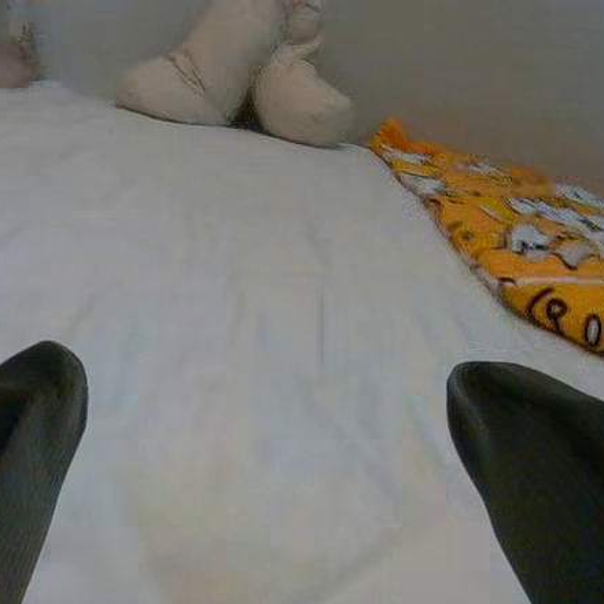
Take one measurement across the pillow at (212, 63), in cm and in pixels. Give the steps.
Actual size ≈ 16.9 cm
Edge pixels: (188, 36), (243, 99)
Size in pixels = √((243 − 188)² + (99 − 36)²) = 84 px
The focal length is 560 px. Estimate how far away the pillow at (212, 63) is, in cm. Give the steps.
Depth = focal length × actual size / size in pixels = 560 × 16.9 / 84 = 112.7 cm
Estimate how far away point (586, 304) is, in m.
0.430
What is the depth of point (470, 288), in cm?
47.6
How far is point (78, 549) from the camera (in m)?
0.198
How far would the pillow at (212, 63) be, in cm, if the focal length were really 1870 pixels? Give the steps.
Depth = focal length × actual size / size in pixels = 1870 × 16.9 / 84 = 376.2 cm
